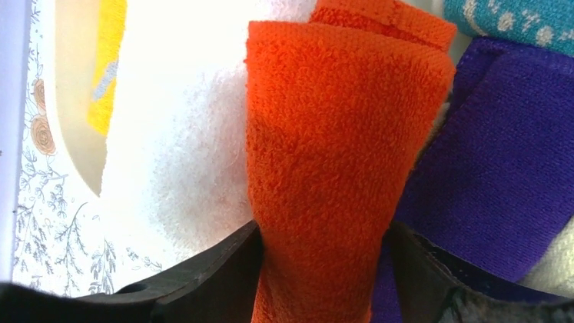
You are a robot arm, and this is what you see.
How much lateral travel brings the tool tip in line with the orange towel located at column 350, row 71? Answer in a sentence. It's 0.7 centimetres right.
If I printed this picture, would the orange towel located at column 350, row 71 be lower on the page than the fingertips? No.
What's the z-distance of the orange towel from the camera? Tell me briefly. Depth: 9.7 centimetres.
